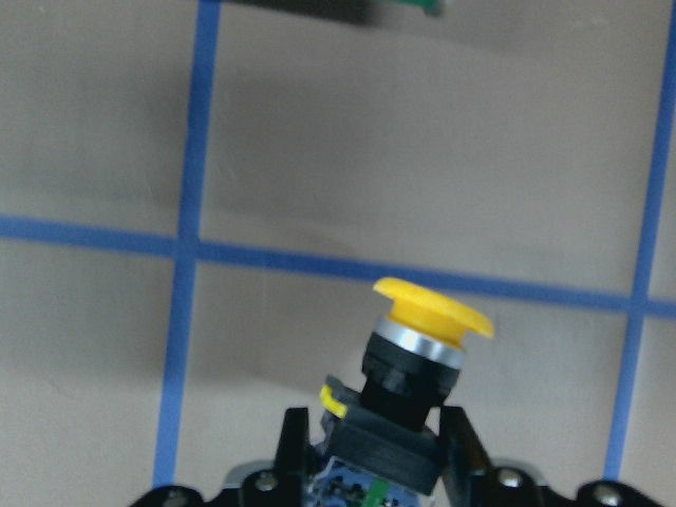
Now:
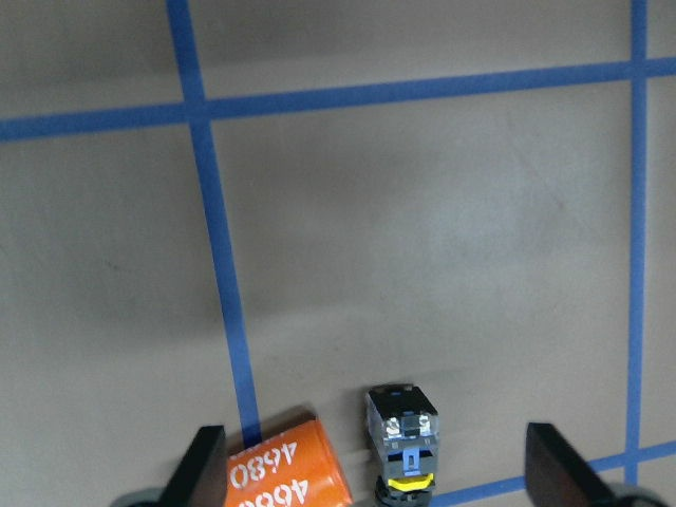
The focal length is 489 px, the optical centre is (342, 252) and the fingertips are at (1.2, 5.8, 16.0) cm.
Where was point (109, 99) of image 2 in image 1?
[103, 218]
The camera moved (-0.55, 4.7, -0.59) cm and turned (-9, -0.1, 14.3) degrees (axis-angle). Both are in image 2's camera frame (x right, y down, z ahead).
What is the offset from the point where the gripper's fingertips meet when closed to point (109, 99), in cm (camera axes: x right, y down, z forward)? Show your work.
In image 1: (103, 218)
Lens distortion: small
With the camera's turn undone = (103, 218) rotated by (9, 0.1, -14.3) degrees = (90, 202)
Parallax in y = 202 - 99 = 103 px
Pixels from centre = 202 - 252 = -50 px
Depth = (focal length × move down - pixels from centre × move ahead) / parallax = (489 × 4.7 - (-50) × (-0.59)) / 103 = (2298.3 - 29.5) / 103 = 2268.8 / 103 = 22.0 cm
Right of the camera = (x - centre x) × depth / focal length = (109 - 342) × 22.0 / 489 = -10.5 cm
Down from the camera = (y - centre y) × depth / focal length = (99 - 252) × 22.0 / 489 = -6.9 cm
Offset = (right, down, depth) - fingertips = (-10.5, -6.9, 22.0) - (1.2, 5.8, 16.0) = (-11.7, -12.7, 6.0) cm
Would the fingertips close on that exact spot? no
